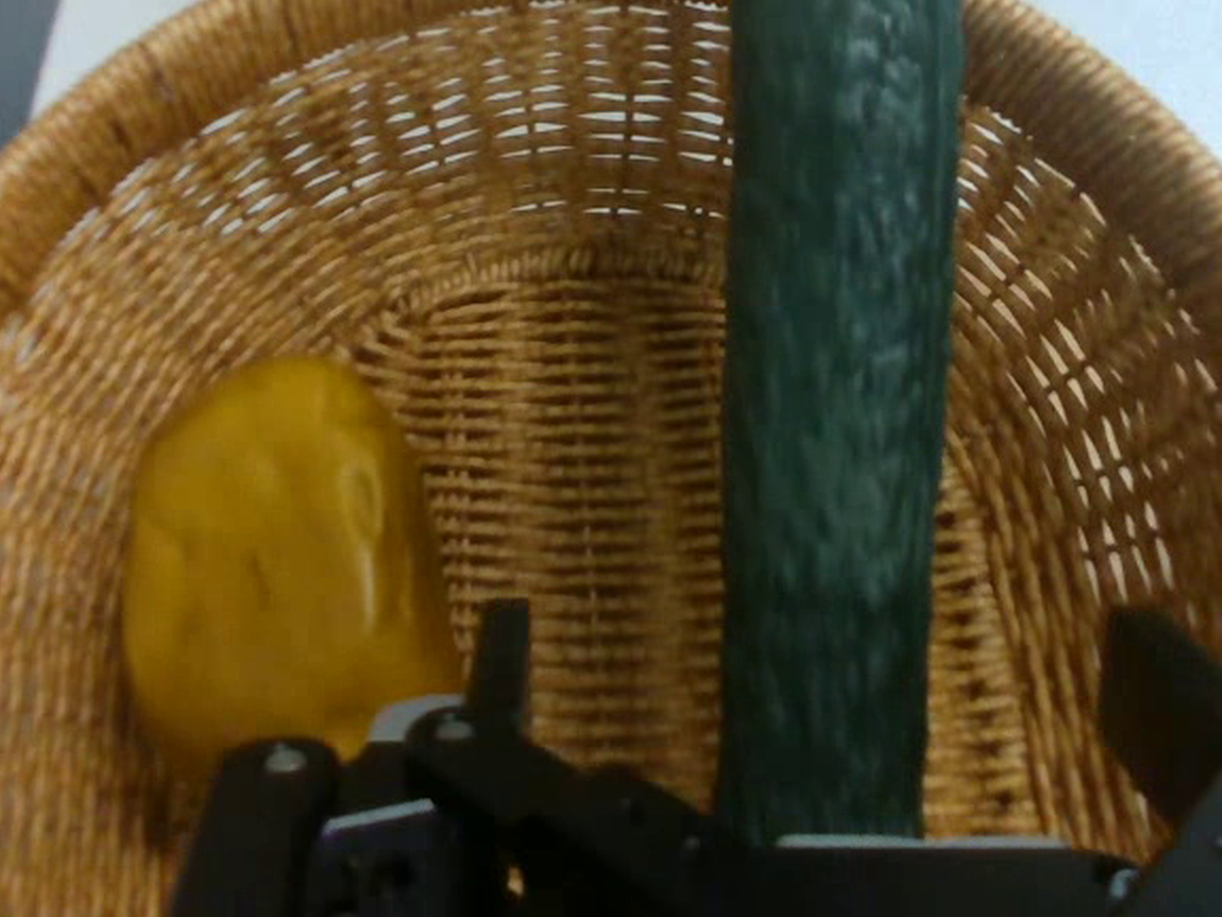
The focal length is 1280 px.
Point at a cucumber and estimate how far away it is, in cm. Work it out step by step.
Position in the image: (847, 41)
Endpoints: (726, 368), (944, 371)
Span in the image = sqrt((944 - 726)^2 + (371 - 368)^2) = 218 px
Real span: about 3.5 cm
Distance = focal length * real span / span in the image = 1280 * 3.5 / 218 = 20.6 cm
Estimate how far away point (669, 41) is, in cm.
28.1
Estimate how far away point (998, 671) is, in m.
0.263
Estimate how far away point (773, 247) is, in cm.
20.6
